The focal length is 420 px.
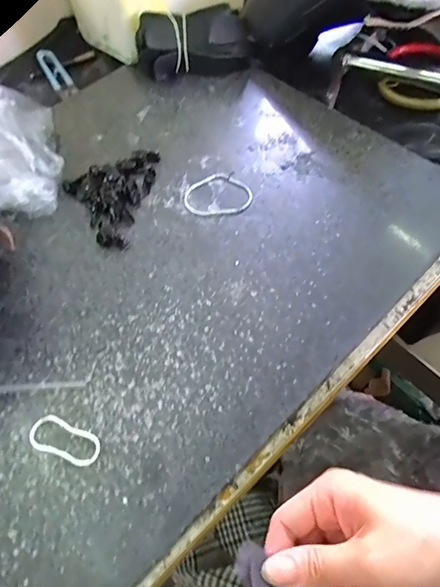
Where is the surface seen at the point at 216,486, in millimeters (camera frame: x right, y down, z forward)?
(-2, 120, 258)

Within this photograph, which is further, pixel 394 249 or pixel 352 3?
pixel 352 3

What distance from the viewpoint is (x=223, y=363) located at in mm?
298

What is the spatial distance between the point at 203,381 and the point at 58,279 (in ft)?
0.493

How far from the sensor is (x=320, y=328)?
308 mm

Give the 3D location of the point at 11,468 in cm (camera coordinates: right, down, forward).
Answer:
(-13.6, 11.4, 27.3)

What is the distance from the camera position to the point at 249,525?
38.1 centimetres

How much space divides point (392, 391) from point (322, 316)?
860mm

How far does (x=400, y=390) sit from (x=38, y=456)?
0.983 meters

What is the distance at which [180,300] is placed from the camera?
327 mm

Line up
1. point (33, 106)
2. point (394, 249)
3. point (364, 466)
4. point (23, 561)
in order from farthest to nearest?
1. point (33, 106)
2. point (364, 466)
3. point (394, 249)
4. point (23, 561)

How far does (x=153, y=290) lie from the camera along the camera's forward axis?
334 millimetres

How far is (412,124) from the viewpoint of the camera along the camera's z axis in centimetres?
42.9

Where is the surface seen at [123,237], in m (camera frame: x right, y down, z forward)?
(-0.083, -0.048, 0.361)

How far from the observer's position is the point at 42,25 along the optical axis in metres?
0.537

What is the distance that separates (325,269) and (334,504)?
17.1cm

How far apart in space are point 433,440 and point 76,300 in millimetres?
338

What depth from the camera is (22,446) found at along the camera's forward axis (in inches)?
10.97

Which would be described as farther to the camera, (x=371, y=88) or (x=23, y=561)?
(x=371, y=88)

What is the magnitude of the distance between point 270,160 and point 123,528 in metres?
0.322

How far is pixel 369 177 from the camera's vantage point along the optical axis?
1.249 ft

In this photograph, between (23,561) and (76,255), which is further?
(76,255)

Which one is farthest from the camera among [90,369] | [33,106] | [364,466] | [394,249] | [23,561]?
[33,106]
